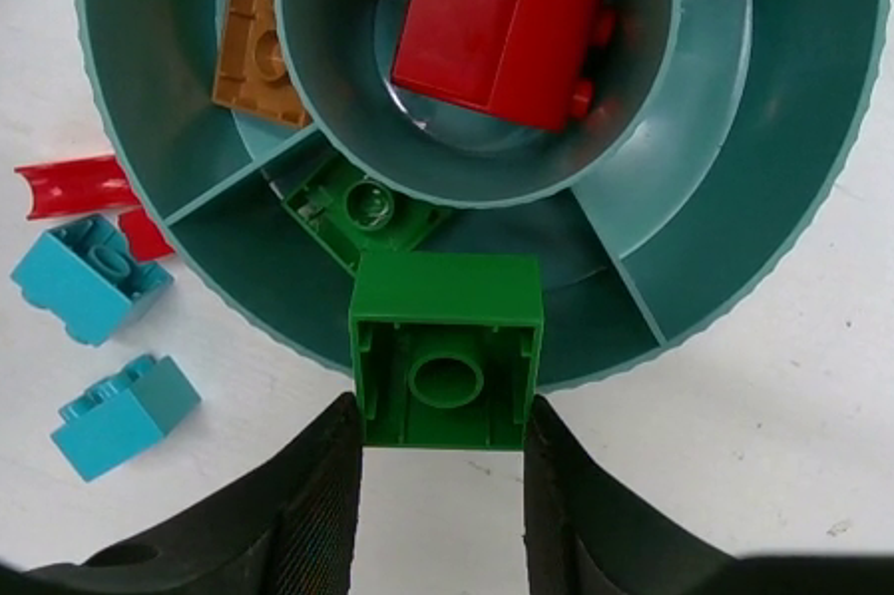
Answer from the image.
Find the red lego near <504, 18> in the image. Is the blue brick near <80, 275> to the right or left of it?
left

Does the red lego near <504, 18> have to move farther from or closer to the camera to get to the blue brick near <80, 275>?
farther

In the image, should the red lego near <504, 18> move up or down to reach the blue brick near <80, 275>?
down

